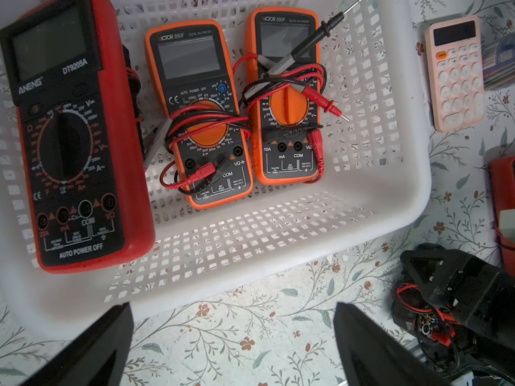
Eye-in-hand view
**How far must I translate sideways so my jaws align with the orange multimeter at pixel (x=205, y=113)?**
2.3 cm to the left.

**Compared with the jaws, is the red-cased multimeter at pixel (x=72, y=140) on the left or the right?**
Left.

**How far is the low white perforated plastic basket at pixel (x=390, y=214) from me, looking through this camera?**
~20.6 cm.

